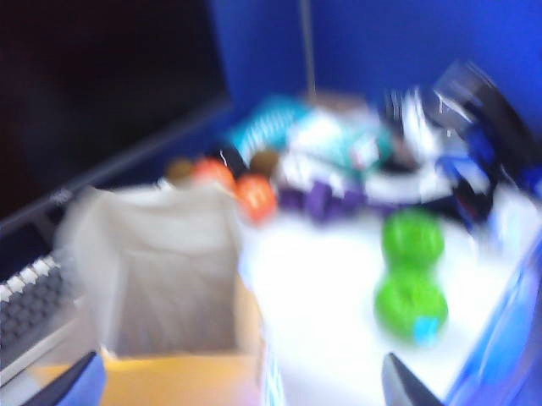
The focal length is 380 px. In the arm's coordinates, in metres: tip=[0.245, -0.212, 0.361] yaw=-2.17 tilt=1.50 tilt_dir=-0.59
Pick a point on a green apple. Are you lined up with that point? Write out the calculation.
Green apple: pixel (412, 241)
Where the gripper would land if lowered vertically: below the image
Gap right in the image ~ 0.134 m
Gap up in the image ~ 0.331 m
Image right, in the arm's axes = (cos(yaw), sin(yaw)) = (cos(-2.17), sin(-2.17)) = (-0.564, -0.826)
Image up, in the arm's axes = (-sin(yaw), cos(yaw)) = (0.826, -0.564)
Move = gap right * image right + gap up * image up = 0.134 * (-0.564, -0.826) + 0.331 * (0.826, -0.564) = (0.198, -0.297) m
New position = tip + move = (0.245, -0.212) + (0.198, -0.297) = (0.443, -0.509) m
Length of the move = sqrt(0.198**2 + (-0.297)**2) = 0.357 m
Lined up (within 0.02 m)? 0.357 >= 0.02, so no
